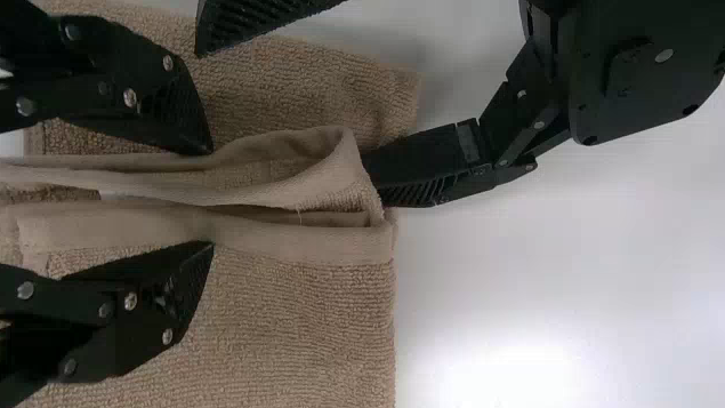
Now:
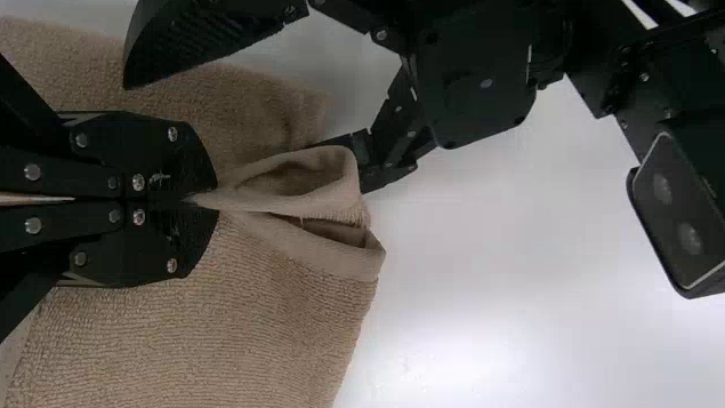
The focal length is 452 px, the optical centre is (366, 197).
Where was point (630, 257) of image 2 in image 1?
out of view
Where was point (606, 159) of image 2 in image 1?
out of view
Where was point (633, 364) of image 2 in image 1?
out of view
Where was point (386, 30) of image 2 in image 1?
out of view
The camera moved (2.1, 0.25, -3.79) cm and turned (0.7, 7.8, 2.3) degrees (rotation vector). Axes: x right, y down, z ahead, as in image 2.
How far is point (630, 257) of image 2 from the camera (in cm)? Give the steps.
In image 1: out of view, so can't triangulate
Depth by eye ≈ 41.2 cm
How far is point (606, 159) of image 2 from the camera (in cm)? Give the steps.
In image 1: out of view, so can't triangulate
Depth by eye ≈ 37.7 cm
